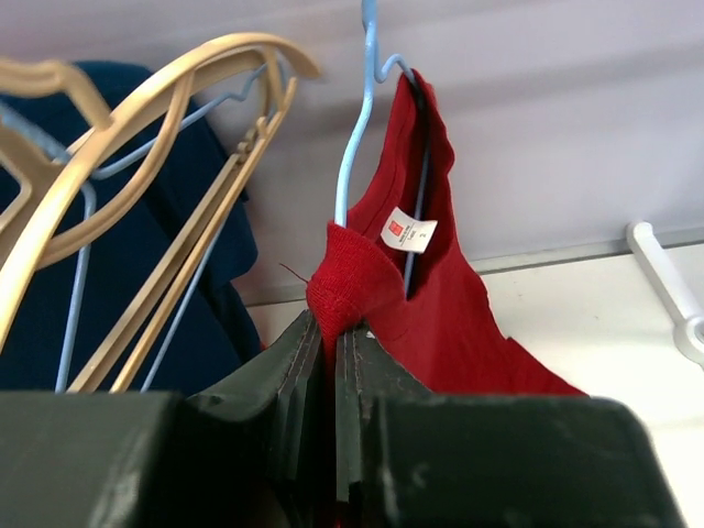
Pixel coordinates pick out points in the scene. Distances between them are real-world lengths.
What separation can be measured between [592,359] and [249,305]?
1.598ft

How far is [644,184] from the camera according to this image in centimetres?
56.6

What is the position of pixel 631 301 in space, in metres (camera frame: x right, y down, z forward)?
(0.397, 0.044, 0.594)

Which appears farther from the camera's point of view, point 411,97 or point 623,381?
point 623,381

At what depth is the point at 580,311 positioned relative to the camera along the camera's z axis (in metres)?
0.595

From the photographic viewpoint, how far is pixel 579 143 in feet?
1.627

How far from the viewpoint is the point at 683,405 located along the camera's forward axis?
516mm

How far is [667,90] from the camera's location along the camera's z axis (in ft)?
1.469

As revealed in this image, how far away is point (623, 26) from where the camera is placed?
386 millimetres

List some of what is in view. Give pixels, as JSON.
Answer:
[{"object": "light-blue wire hanger", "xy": [354, 132]}]

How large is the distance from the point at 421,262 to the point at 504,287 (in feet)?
1.458

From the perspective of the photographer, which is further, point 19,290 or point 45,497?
point 19,290

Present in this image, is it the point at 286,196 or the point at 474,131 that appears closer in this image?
the point at 474,131

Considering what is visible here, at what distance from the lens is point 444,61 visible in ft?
1.302

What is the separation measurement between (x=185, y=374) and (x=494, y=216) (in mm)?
438

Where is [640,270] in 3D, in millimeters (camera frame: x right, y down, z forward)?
(426, -1, 619)

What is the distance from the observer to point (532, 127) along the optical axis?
1.539ft
